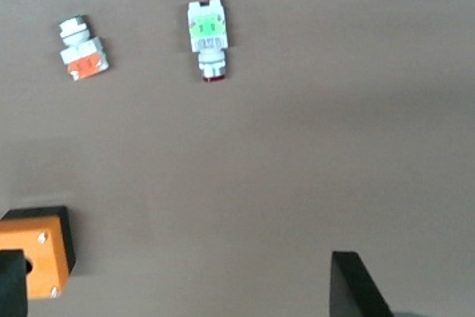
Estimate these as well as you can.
the red button at pixel (207, 38) target offset from fingertips: 6 mm to the right, 77 mm up, 374 mm forward
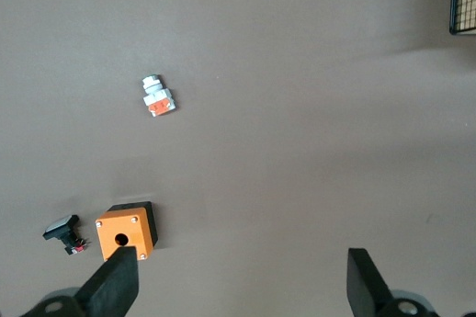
the orange-red block at pixel (157, 95) target offset from fingertips: 160 mm to the left, 88 mm up, 408 mm forward
